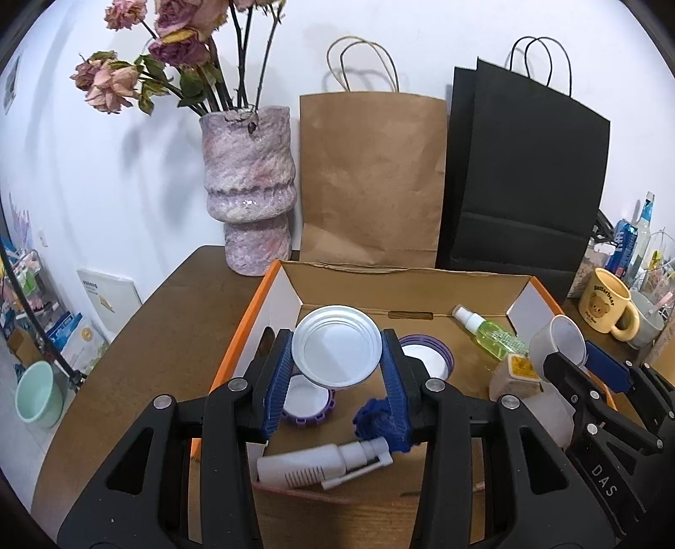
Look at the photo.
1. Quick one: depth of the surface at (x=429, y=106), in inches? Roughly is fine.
11
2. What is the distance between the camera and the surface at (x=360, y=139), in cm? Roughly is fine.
31
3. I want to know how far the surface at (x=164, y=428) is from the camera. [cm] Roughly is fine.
5
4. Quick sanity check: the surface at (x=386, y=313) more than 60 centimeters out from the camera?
No
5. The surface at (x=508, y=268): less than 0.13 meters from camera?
No
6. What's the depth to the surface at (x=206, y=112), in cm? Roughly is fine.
27
